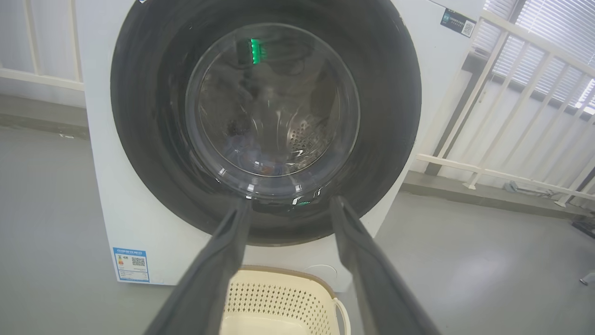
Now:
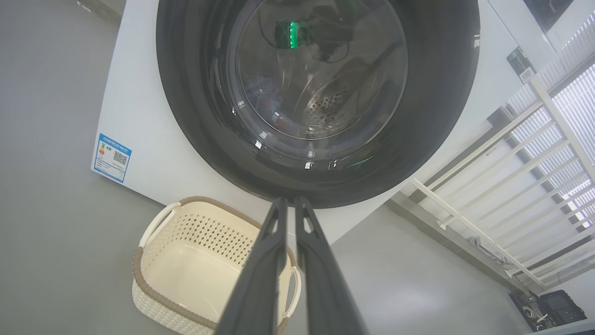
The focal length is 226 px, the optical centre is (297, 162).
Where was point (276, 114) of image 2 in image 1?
[257, 163]
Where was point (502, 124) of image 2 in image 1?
[480, 68]
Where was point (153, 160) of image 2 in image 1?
[166, 250]
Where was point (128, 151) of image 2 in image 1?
[143, 253]
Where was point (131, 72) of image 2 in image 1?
[115, 184]
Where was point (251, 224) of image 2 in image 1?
[279, 273]
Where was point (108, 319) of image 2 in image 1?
out of view
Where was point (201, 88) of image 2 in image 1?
[178, 172]
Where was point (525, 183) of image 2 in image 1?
[531, 110]
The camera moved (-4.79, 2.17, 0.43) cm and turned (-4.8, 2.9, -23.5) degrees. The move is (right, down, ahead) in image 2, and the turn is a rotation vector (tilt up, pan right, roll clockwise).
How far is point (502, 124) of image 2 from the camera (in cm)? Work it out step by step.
Same point in image 1: (480, 68)
Lens distortion: too large to triangulate
Depth by eye ≈ 104.3 cm
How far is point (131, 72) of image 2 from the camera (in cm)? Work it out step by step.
Same point in image 1: (115, 184)
Lens distortion: small
Without the rotation = (115, 184) rotated by (4.8, -2.9, 23.5) degrees = (104, 85)
Shift in x = 104 − 131 = -27 px
Pixels from centre = 104 − 297 = -193 px
Depth = (focal length × move right − pixels from centre × move ahead) / shift = (226 × (-4.79) − (-193) × 0.43) / (-27) = (-1082.54 − (-82.99)) / (-27) = -999.55 / (-27) = 37.0 cm
